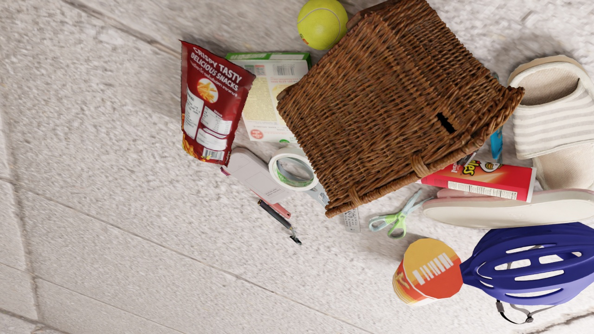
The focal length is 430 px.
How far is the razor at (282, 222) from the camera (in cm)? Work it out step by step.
Opposite edges: (260, 200), (301, 243)
True size across the view ≈ 13.3 cm
Size in the image = √((301 - 260)² + (243 - 200)²) = 59 px
Depth = focal length · true size / size in the image = 430 · 13.3 / 59 = 96.9 cm
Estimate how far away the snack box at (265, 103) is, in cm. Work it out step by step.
Opposite edges: (269, 52), (269, 142)
True size across the view ≈ 14.4 cm
Size in the image = 142 - 52 = 90 px
Depth = focal length · true size / size in the image = 430 · 14.4 / 90 = 68.8 cm
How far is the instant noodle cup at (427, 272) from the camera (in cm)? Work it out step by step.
Opposite edges: (392, 279), (462, 279)
True size across the view ≈ 14.8 cm
Size in the image = 462 - 392 = 70 px
Depth = focal length · true size / size in the image = 430 · 14.8 / 70 = 90.9 cm
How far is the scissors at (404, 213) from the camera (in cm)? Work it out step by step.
Opposite edges: (375, 231), (431, 197)
True size across the view ≈ 13.0 cm
Size in the image = √((431 - 375)² + (231 - 197)²) = 66 px
Depth = focal length · true size / size in the image = 430 · 13.0 / 66 = 84.7 cm
